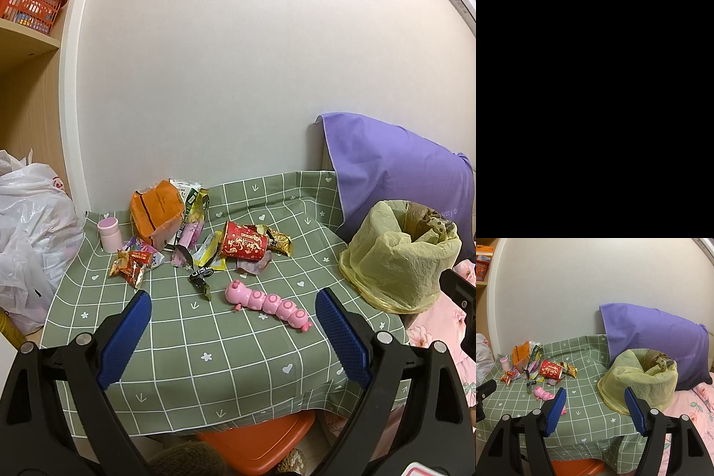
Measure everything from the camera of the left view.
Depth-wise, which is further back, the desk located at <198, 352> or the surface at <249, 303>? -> The surface at <249, 303>
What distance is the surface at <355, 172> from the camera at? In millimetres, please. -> 469 mm
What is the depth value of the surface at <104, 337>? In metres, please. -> 0.068 m
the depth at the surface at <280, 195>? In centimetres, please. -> 52.3 cm
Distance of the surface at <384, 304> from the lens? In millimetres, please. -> 327 mm
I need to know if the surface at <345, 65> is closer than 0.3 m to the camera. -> Nope
